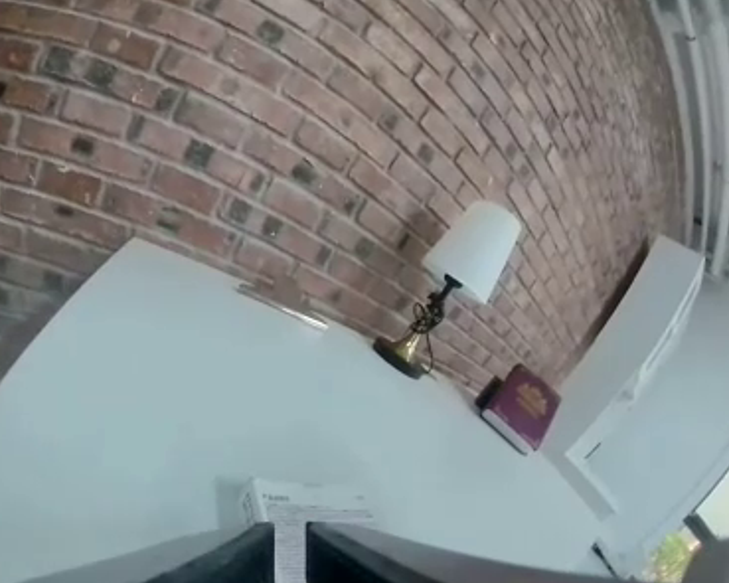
Question: Less than 50cm between the lens and the spot at pixel (161, 340)? Write 1 for yes and 0 for no.
Answer: 1

Question: Let me know the depth of the spot at pixel (463, 570). [centimetres]
Answer: Around 5.7cm.

Question: How far is the spot at pixel (168, 321) from the spot at pixel (161, 340) (centimetres)?
Answer: Around 4.4cm.

Question: Estimate how far the spot at pixel (463, 570) lies from the spot at pixel (72, 317) in the physical scene. [centimetres]
Answer: Around 29.6cm.

